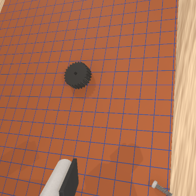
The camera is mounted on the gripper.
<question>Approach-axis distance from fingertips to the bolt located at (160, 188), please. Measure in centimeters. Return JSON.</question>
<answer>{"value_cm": 6.0}</answer>
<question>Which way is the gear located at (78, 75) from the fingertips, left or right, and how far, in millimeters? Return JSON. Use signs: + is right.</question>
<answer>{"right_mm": -74}</answer>
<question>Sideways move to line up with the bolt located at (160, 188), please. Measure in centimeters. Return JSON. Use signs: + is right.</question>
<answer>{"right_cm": 2.9}</answer>
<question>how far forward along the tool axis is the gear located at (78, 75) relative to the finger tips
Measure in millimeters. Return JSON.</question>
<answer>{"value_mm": 162}</answer>
